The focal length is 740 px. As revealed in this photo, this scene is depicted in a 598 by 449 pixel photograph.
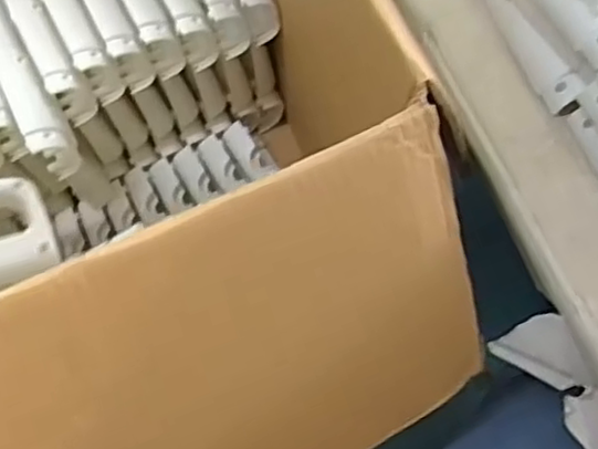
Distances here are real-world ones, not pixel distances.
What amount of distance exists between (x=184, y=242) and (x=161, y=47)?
0.240 m

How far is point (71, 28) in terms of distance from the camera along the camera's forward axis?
620 millimetres

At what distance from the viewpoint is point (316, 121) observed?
720 mm

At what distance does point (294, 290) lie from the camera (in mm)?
540

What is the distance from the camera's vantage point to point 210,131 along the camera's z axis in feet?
2.581

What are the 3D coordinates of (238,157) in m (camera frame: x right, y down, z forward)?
(-0.064, -0.073, 0.778)

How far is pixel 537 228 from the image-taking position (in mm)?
484

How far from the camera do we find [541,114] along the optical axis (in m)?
0.504

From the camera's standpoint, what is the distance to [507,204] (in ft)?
1.629

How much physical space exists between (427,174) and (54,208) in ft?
1.663

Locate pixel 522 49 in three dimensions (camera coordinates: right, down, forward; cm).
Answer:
(15.9, -12.5, 51.0)

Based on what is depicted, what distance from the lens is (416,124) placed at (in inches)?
14.65

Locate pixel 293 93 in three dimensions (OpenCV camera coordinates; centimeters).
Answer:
(-0.5, -13.4, 73.7)

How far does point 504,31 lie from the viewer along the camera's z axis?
52.3 cm
